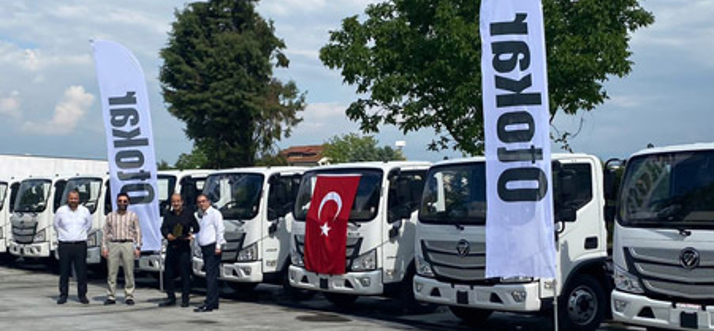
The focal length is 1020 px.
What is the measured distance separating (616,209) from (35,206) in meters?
14.2

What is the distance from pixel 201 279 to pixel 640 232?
403 inches

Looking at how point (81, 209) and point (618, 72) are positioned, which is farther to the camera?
point (618, 72)

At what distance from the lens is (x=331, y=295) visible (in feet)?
49.3

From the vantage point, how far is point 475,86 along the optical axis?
20555mm

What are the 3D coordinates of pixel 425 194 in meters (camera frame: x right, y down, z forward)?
(0.86, 0.36, 12.86)

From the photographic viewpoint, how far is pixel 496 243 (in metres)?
11.3

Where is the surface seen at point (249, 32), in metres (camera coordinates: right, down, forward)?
(-5.89, -7.28, 55.71)

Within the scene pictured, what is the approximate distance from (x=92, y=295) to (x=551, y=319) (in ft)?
26.1

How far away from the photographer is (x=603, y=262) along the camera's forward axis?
12.4 metres

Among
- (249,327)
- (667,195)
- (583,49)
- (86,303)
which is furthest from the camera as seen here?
(583,49)

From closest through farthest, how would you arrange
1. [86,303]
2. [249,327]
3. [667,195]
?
1. [667,195]
2. [249,327]
3. [86,303]

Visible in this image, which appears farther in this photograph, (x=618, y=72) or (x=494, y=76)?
(x=618, y=72)

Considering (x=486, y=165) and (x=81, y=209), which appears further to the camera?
(x=81, y=209)

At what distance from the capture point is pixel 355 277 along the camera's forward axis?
13.9 meters

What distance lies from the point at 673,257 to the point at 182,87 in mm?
47632

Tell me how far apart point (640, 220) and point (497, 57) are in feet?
7.96

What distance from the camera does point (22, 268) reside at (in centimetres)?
2372

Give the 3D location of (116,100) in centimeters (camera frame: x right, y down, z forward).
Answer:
(-404, -109, 1710)

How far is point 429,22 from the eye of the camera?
22112mm

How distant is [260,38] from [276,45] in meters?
1.00

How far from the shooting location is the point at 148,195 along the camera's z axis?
1635 cm

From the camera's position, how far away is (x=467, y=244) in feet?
39.7
